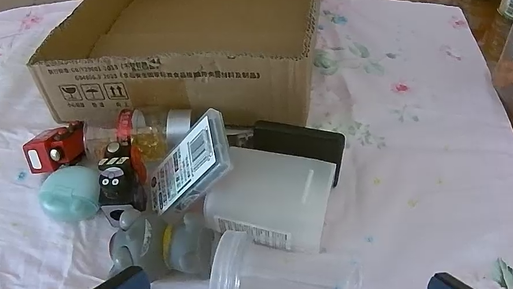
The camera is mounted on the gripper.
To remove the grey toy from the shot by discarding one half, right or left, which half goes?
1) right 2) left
2)
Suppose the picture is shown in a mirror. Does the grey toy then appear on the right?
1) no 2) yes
2)
